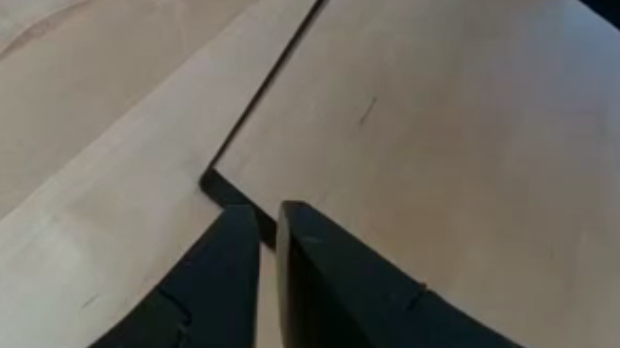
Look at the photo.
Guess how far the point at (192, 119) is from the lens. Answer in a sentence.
The camera is 27 cm from the point at (192, 119).
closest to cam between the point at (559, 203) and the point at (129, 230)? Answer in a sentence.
Pretty sure it's the point at (129, 230).
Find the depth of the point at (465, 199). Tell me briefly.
32 cm or so.
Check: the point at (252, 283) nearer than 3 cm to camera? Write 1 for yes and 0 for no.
0
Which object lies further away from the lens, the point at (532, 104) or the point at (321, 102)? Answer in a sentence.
I think the point at (532, 104).
